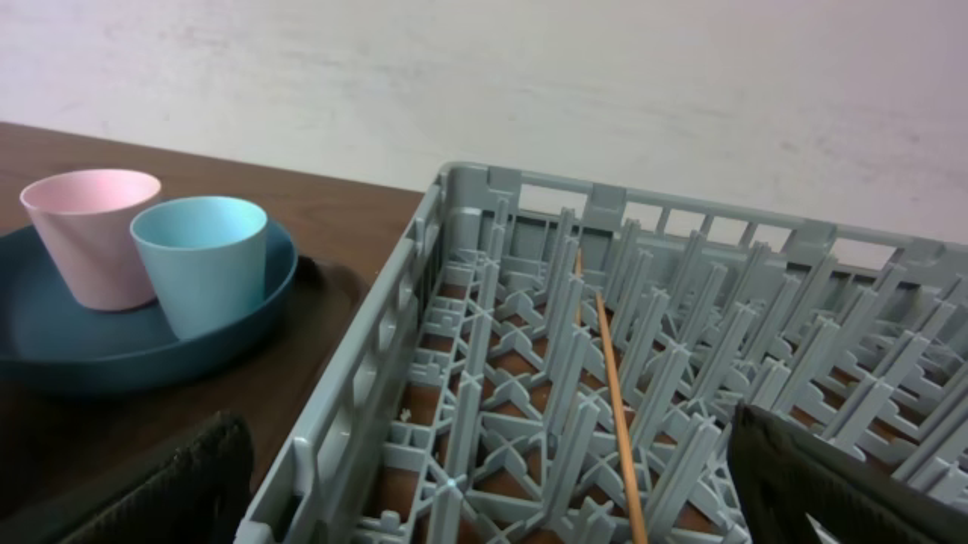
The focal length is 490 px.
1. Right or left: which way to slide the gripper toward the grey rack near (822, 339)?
Right.
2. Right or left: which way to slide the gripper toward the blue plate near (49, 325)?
Left.
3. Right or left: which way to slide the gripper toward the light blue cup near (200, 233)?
Left.
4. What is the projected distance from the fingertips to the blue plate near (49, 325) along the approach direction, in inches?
8.1 inches.
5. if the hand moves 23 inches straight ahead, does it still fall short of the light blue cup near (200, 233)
No.
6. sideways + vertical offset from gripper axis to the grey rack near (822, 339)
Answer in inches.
Right by 8.6 inches and down by 3.9 inches.
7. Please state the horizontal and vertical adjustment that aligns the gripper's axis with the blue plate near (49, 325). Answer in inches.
Left by 11.4 inches and down by 3.9 inches.
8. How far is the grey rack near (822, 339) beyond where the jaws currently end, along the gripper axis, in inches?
7.7 inches.
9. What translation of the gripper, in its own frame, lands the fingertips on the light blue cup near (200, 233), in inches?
Left by 7.6 inches, down by 1.8 inches and forward by 9.6 inches.
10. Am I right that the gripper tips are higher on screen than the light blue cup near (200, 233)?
No.
